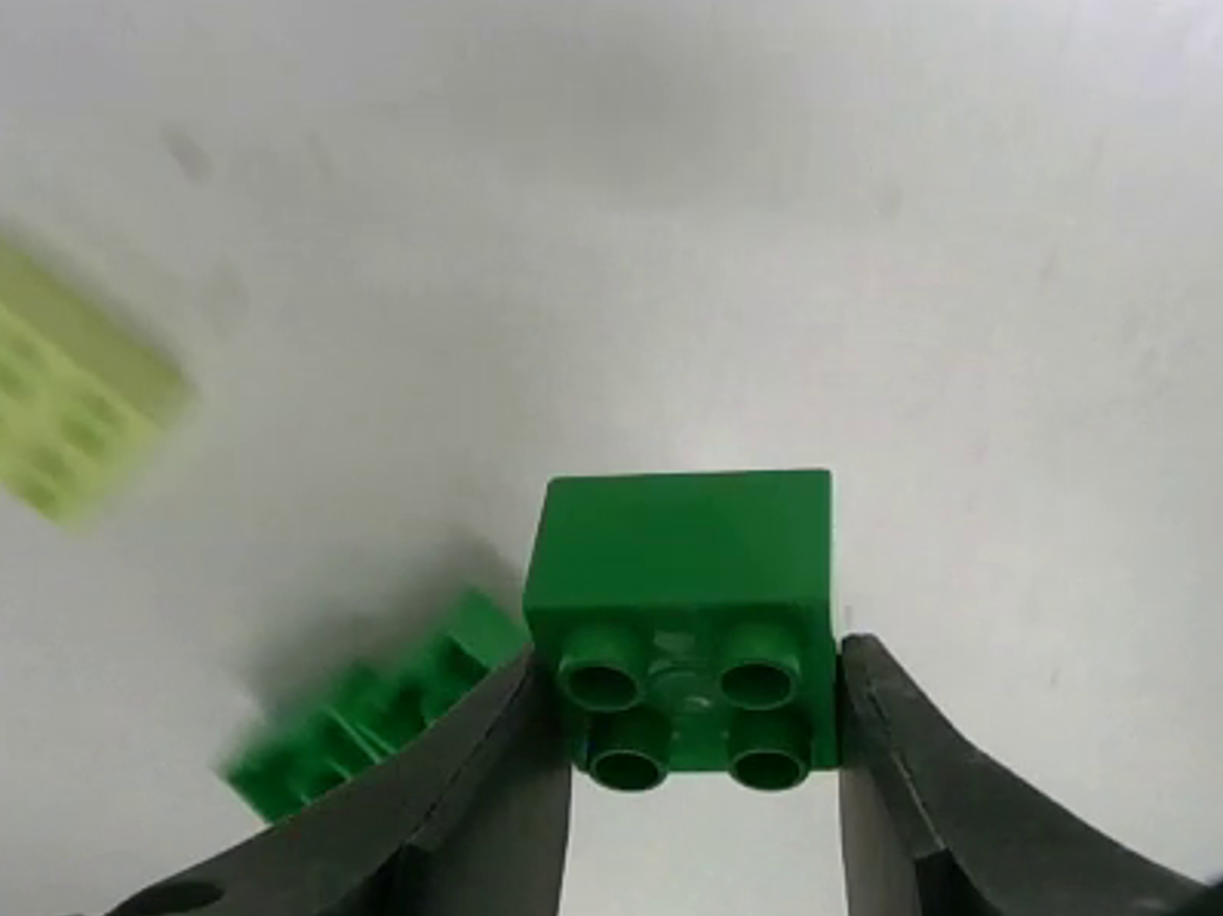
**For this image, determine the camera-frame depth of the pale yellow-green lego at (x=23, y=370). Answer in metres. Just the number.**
0.219

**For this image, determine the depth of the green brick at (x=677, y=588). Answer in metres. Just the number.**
0.128

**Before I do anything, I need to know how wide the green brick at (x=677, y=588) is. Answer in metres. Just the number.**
0.032

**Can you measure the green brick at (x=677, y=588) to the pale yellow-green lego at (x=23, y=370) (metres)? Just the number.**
0.159

